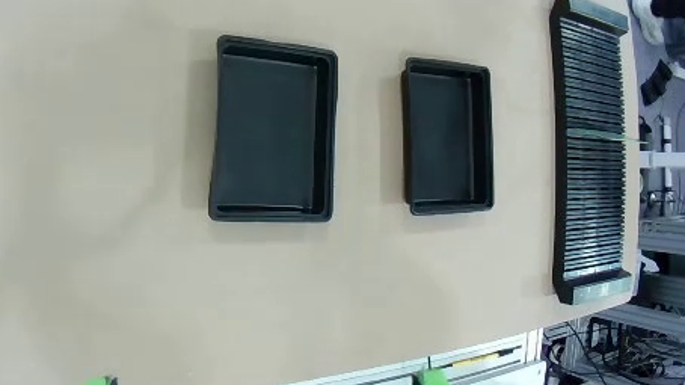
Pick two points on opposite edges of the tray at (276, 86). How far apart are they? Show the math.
Real span ≈ 18.8 cm
Edge pixels: (269, 220), (276, 44)
Apparent span = sqrt((276 - 269)^2 + (220 - 44)^2) = 176 px
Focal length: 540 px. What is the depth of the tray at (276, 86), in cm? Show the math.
Distance from the camera = focal length * real span / apparent span = 540 * 18.8 / 176 = 57.7 cm
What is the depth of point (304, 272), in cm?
62.0
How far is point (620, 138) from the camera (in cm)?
79.1
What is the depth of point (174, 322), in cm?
57.1
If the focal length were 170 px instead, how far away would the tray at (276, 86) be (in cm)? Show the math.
Distance from the camera = focal length * real span / apparent span = 170 * 18.8 / 176 = 18.2 cm
